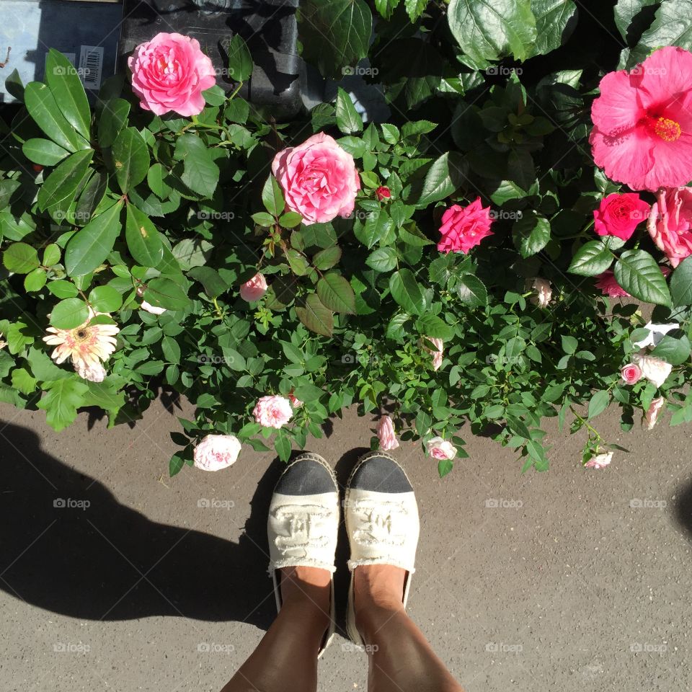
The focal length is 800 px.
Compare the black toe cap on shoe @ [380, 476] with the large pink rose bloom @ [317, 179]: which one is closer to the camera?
The large pink rose bloom
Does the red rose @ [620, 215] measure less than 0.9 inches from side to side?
No
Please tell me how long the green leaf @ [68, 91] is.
3.4 inches
